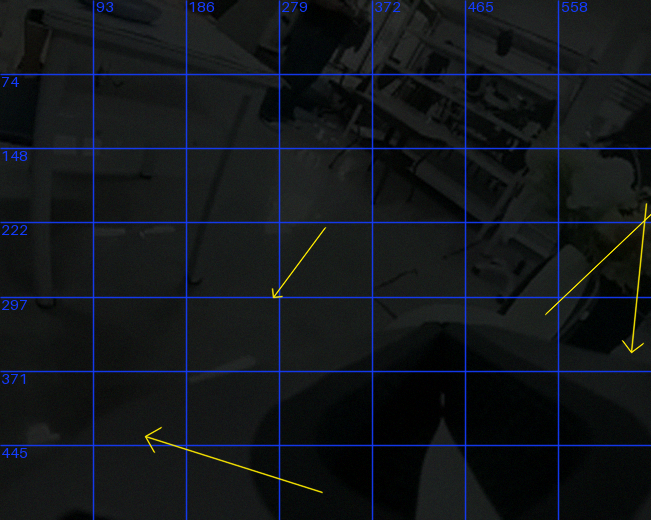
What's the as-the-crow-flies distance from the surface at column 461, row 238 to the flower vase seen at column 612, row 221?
236 centimetres
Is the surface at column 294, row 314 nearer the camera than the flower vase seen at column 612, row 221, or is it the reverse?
The flower vase seen at column 612, row 221
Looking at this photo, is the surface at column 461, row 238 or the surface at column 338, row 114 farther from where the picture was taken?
The surface at column 338, row 114
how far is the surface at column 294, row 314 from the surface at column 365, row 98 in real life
181 centimetres
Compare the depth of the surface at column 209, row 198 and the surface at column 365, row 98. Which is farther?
The surface at column 365, row 98
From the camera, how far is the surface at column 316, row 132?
328 centimetres
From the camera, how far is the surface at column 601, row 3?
179 centimetres
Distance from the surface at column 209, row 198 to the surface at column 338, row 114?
339 centimetres
